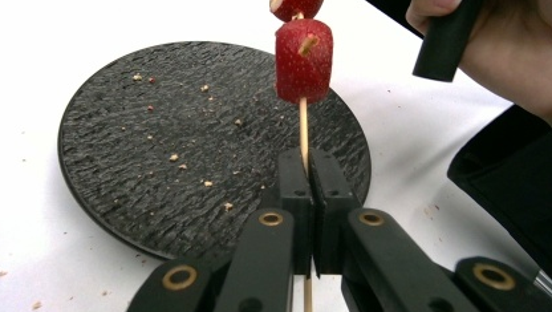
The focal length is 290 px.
Operator: From this vantage point, how far off is the surface at <500, 173>?
Robot: 174 millimeters
Operator: From this vantage point, how far off is the surface at <17, 93>?
Robot: 203 millimeters
Operator: From this vantage point, how far off is the surface at <382, 173>?
Robot: 241 millimeters
Operator: From this vantage point, how far off is the round black plate near <158, 149>?
Robot: 189 millimeters
Operator: From this vantage point, how far off is the surface at <488, 36>?
Robot: 168 millimeters
Operator: From this vantage point, how far off is the surface at <530, 214>?
Robot: 170 millimeters
Operator: Estimate depth: the surface at <271, 182>.
Robot: 195 millimeters
Operator: Looking at this photo, what's the depth of the surface at <256, 89>?
Robot: 254 millimeters
